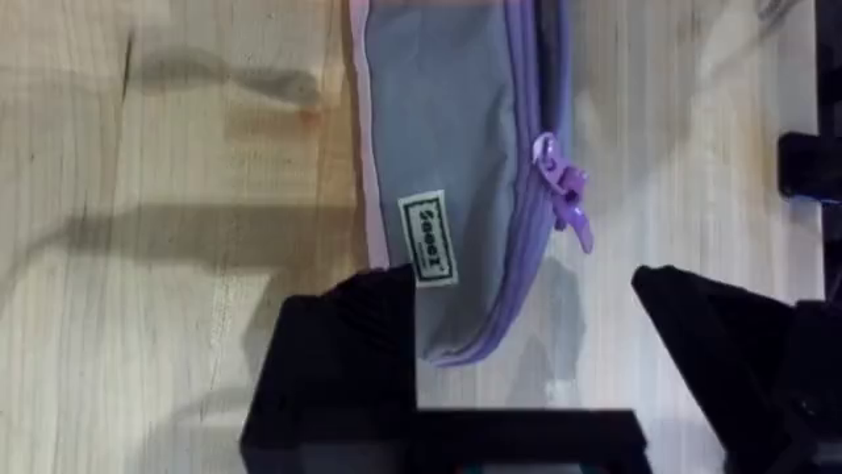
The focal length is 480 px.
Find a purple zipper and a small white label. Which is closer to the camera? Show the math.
Purple zipper: pixel (550, 179), depth ≈ 16.7 cm
Small white label: pixel (425, 228), depth ≈ 19.2 cm
Compare the depths: 16.7 < 19.2
Answer: purple zipper
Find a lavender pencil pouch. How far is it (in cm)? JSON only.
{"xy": [475, 183], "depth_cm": 17.9}
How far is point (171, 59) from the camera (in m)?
0.231
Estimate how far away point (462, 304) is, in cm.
18.5
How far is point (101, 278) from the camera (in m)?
0.217
